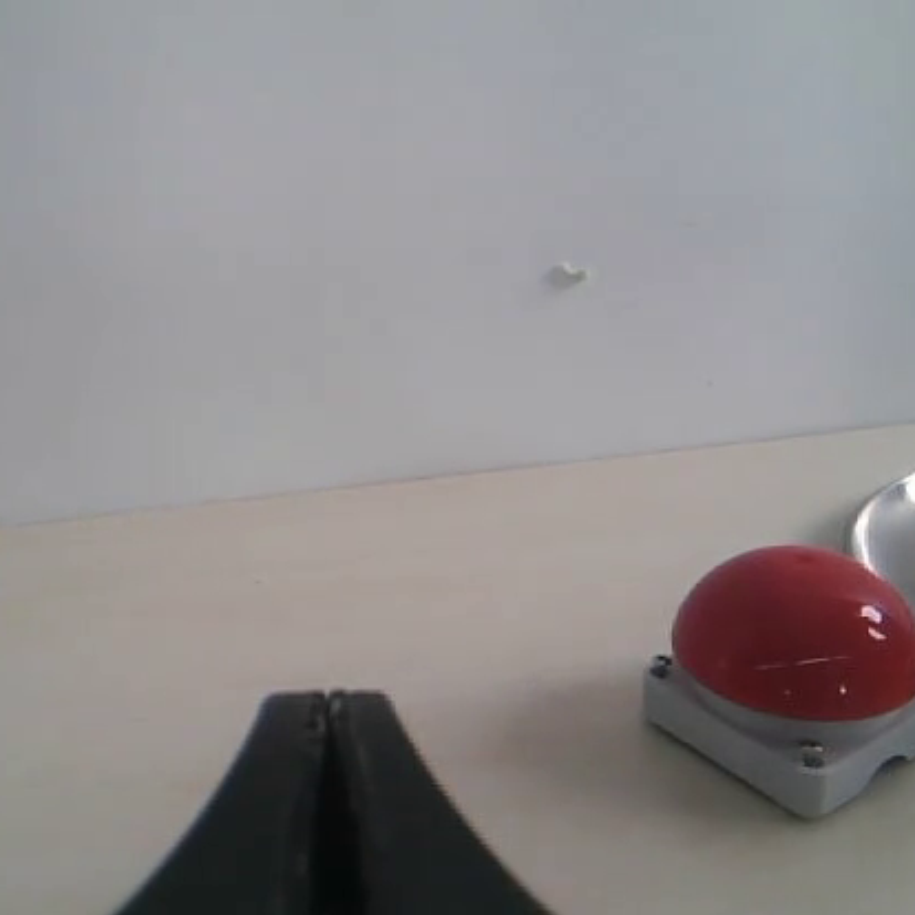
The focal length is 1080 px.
forward distance from the gripper tips along the gripper's axis to the red button (cm) = 25.6
end effector lateral offset to the red button (cm) = 17.1 to the right
